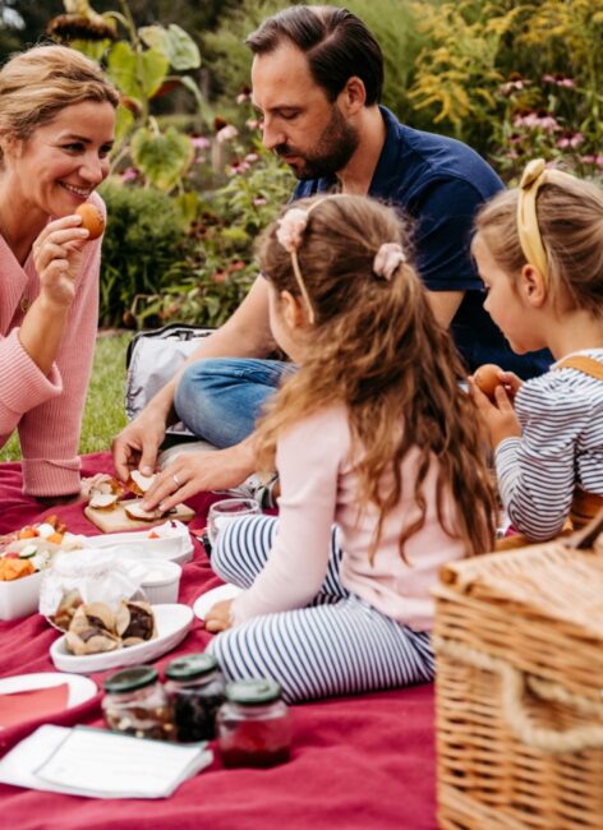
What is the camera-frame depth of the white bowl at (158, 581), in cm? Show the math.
Edge pixels: (159, 558), (159, 604)
Actual size parallel to the image plane ≈ 10.6 cm
Size in pixels = 604 − 558 = 46 px
Focal length ≈ 1030 px
Distance = focal length × actual size ÷ size in pixels = 1030 × 10.6 ÷ 46 = 237.3 cm
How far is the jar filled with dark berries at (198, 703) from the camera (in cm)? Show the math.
Edge pixels: (193, 654), (193, 742)
Actual size parallel to the image plane ≈ 14.9 cm
Size in pixels = 742 − 654 = 88 px
Distance = focal length × actual size ÷ size in pixels = 1030 × 14.9 ÷ 88 = 174.4 cm
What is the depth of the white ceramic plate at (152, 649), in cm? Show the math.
Edge pixels: (53, 665), (193, 619)
Actual size parallel to the image plane ≈ 30.1 cm
Size in pixels = √((193 − 53)² + (665 − 619)²) = 147 px
Distance = focal length × actual size ÷ size in pixels = 1030 × 30.1 ÷ 147 = 210.9 cm
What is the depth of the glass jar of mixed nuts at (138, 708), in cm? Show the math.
Edge pixels: (140, 665), (140, 738)
Actual size parallel to the image plane ≈ 12.1 cm
Size in pixels = 738 − 665 = 73 px
Distance = focal length × actual size ÷ size in pixels = 1030 × 12.1 ÷ 73 = 170.7 cm
